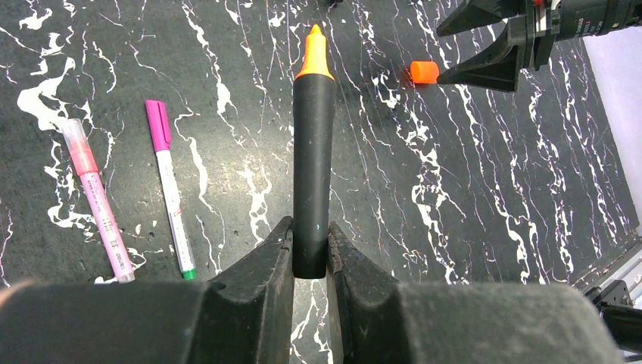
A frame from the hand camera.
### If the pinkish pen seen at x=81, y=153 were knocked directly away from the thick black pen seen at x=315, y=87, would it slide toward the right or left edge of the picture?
left

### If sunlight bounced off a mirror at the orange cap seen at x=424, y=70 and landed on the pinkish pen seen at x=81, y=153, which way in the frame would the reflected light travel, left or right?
left

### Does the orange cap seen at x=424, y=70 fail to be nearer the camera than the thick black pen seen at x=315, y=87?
yes

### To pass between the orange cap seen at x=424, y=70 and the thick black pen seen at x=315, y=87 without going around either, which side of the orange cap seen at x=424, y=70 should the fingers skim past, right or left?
left

